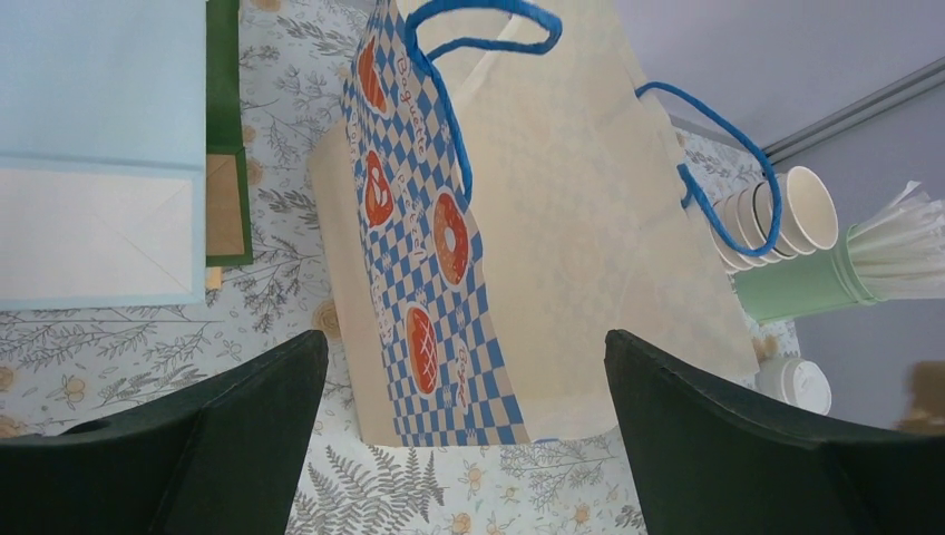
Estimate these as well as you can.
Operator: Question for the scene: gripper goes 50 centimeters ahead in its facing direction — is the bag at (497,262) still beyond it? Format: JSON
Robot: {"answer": false}
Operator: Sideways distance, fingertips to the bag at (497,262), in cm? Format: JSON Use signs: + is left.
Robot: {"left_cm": -2.4}
